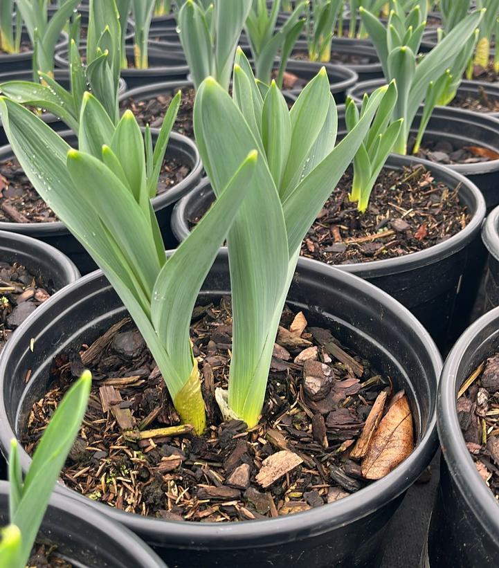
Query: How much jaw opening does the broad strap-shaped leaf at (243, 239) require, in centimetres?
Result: 2.7 cm
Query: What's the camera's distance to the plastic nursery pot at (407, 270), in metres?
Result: 0.611 m
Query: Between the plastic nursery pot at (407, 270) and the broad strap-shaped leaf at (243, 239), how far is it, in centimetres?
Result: 22.8 cm
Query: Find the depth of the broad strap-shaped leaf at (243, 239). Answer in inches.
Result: 16.2 in
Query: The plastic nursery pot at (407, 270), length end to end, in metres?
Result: 0.215 m
